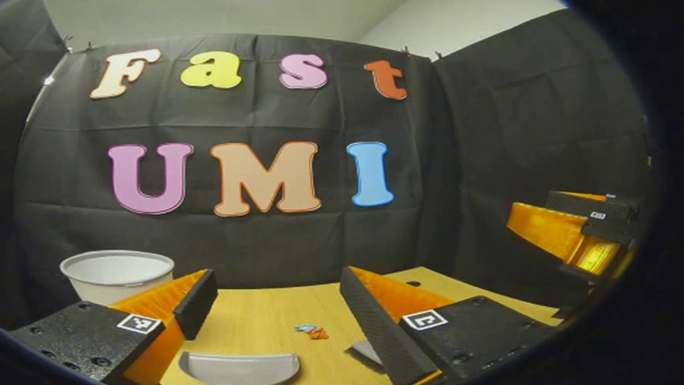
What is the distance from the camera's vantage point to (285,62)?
804 millimetres

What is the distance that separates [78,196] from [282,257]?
82.1cm

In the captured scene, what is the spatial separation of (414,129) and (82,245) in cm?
145.1

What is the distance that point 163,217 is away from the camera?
683mm

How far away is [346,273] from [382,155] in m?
0.87

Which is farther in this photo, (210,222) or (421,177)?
(421,177)

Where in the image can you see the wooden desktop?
[260, 319]

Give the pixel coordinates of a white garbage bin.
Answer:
[116,274]

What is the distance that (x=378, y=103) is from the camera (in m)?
0.96

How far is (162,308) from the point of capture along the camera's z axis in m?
0.08

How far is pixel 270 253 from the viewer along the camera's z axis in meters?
0.84

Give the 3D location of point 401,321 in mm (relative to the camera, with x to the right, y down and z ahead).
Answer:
(26, 55, 83)

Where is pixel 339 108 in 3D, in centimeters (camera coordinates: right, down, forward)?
(0.0, -35.8, 90.5)

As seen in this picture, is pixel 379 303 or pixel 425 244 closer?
pixel 379 303

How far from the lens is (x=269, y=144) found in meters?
0.81

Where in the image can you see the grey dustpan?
[239, 369]

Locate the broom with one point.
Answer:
(365,352)

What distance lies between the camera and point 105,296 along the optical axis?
0.24 meters

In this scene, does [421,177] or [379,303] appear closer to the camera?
[379,303]

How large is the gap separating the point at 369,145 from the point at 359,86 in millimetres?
278

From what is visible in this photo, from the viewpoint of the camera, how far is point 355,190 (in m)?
0.94
